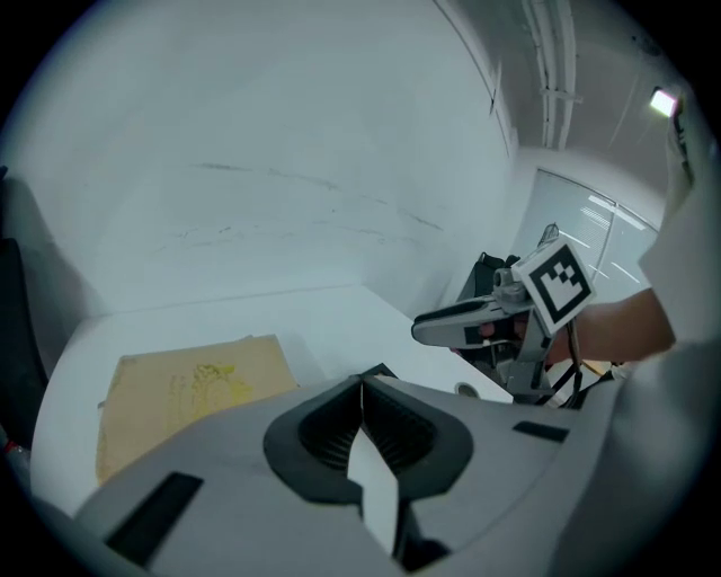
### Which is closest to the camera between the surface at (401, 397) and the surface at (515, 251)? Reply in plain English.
Looks like the surface at (401, 397).

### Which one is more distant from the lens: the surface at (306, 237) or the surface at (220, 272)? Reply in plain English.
Probably the surface at (306, 237).

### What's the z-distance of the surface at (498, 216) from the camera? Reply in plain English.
The surface at (498, 216) sits about 166.0 centimeters away.

